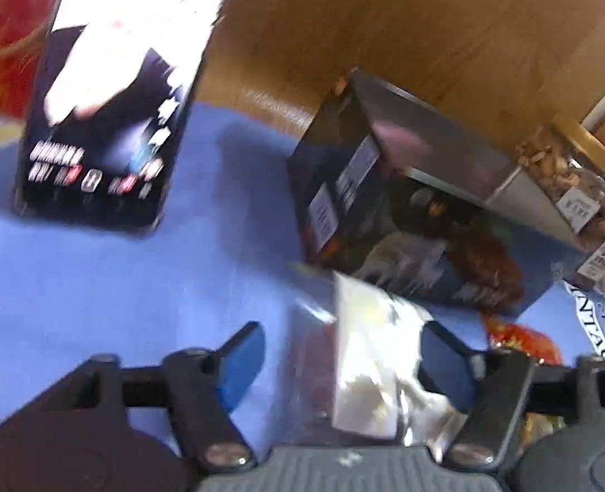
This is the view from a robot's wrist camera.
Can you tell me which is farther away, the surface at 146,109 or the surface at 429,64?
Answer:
The surface at 429,64.
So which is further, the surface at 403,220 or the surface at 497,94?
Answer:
The surface at 497,94.
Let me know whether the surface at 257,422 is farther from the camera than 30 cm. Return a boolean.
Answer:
False
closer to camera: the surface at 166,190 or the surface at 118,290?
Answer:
The surface at 118,290.
